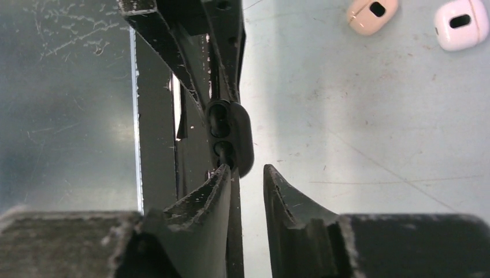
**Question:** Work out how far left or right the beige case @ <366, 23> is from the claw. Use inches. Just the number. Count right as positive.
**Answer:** 5.5

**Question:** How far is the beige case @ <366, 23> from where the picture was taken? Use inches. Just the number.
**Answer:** 11.3

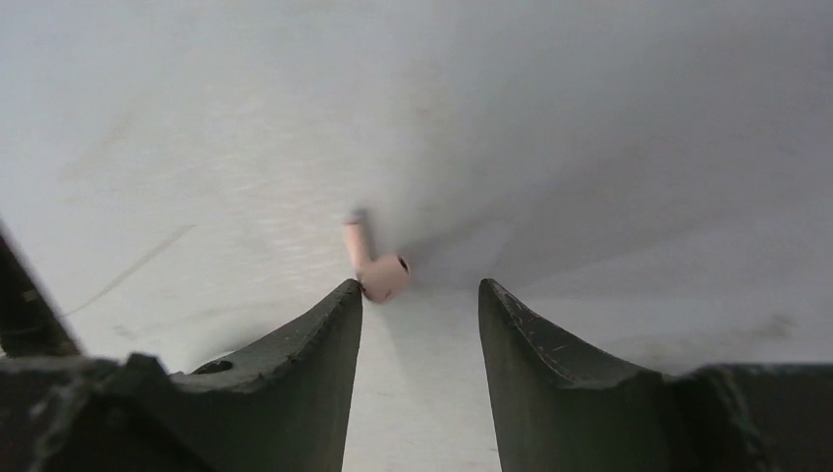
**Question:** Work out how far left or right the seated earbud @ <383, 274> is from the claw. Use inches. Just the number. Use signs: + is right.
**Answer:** -0.5

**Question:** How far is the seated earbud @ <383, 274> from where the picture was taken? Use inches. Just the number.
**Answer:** 5.9

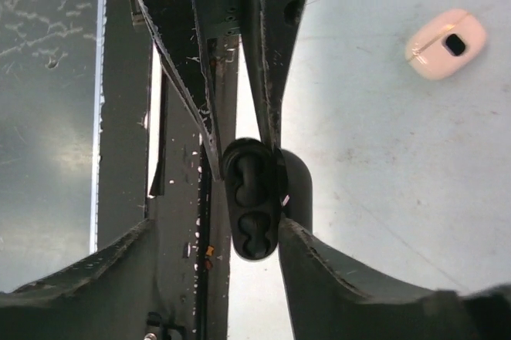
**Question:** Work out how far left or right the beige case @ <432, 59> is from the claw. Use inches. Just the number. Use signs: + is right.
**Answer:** 6.9

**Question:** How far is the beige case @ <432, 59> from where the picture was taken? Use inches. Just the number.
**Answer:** 10.5

